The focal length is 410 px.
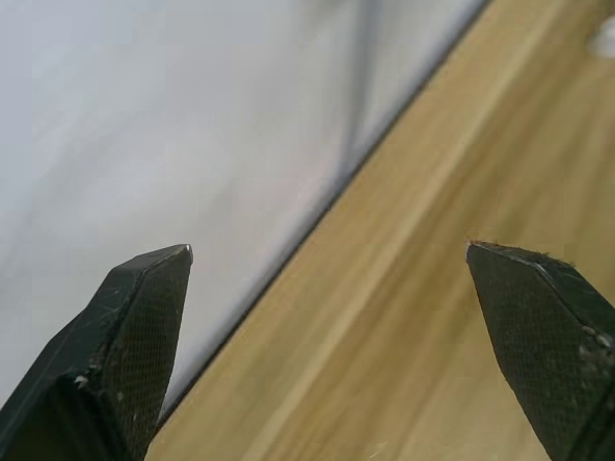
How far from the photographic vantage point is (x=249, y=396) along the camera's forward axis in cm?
24.2

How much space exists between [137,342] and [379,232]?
0.755 feet

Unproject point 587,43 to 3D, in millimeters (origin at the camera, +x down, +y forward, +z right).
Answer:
(-159, 351, 238)

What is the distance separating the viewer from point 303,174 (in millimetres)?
244

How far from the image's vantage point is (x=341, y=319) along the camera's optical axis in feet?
0.849

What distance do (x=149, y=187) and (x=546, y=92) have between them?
32.2 cm

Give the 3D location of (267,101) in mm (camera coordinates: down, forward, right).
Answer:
(-57, 179, -18)

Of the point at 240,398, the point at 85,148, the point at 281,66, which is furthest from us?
the point at 240,398

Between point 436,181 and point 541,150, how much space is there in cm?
8.2

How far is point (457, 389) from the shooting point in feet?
0.763

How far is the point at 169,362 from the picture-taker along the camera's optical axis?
8.2 centimetres

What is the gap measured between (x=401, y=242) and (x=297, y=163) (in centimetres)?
9.6

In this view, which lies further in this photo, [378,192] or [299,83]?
[378,192]

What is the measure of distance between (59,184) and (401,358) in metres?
0.201

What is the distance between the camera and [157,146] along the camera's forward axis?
13.8cm

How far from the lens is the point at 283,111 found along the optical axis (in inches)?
7.56

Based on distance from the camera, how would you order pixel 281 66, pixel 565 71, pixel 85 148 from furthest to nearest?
pixel 565 71
pixel 281 66
pixel 85 148

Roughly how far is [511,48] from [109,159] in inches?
14.14

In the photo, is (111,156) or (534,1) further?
(534,1)

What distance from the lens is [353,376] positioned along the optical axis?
24.2 cm

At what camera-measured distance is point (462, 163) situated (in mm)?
304

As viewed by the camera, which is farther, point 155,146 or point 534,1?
point 534,1

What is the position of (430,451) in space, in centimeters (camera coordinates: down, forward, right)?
(11.7, 22.0, 6.5)
